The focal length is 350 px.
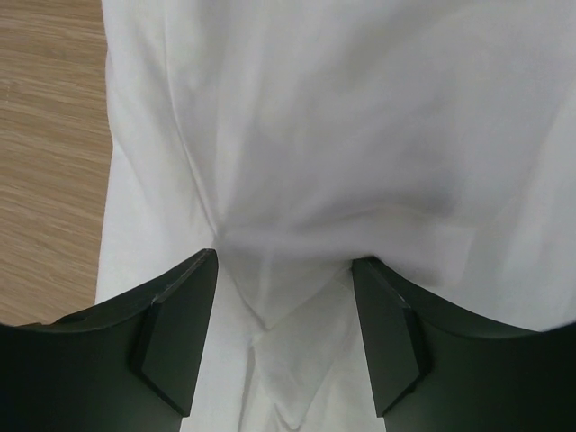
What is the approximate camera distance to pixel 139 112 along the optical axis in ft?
0.522

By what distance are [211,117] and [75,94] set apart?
0.303ft

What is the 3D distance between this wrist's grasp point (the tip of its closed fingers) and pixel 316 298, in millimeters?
24

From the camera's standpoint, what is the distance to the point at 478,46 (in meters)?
0.125

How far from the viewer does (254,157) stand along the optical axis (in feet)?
0.486

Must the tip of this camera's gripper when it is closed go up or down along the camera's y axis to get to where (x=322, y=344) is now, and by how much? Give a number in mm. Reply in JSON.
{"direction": "down", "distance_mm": 39}

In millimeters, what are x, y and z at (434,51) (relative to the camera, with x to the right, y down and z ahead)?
(53, -60, 128)

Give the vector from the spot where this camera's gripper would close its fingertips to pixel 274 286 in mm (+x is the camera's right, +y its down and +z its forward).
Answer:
(-3, 13, 3)

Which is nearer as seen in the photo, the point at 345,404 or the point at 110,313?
the point at 110,313

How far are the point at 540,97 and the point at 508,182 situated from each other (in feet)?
0.102

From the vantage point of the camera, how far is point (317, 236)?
0.468 ft

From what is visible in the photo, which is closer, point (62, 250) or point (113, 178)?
point (113, 178)

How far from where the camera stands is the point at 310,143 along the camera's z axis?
141mm

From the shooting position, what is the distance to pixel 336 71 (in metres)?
0.134

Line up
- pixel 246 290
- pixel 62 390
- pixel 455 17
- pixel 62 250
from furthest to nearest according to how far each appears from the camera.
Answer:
pixel 62 250 → pixel 246 290 → pixel 455 17 → pixel 62 390

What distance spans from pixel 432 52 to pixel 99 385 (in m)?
0.141

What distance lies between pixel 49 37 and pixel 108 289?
0.139 metres

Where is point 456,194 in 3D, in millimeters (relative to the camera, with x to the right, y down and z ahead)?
(62, -8, 130)

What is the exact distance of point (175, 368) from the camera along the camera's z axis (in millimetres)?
98

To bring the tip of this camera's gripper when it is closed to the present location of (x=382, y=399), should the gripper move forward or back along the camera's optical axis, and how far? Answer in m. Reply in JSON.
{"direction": "back", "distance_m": 0.046}

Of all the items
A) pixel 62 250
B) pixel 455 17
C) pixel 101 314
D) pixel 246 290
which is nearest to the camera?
pixel 101 314

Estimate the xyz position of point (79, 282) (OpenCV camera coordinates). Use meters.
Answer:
(-0.124, 0.039, 0.206)

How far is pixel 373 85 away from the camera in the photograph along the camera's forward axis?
132mm

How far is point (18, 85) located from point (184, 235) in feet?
0.455

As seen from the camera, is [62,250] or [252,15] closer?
[252,15]

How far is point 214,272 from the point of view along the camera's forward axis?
146 millimetres

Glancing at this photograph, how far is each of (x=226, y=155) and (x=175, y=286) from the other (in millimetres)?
70
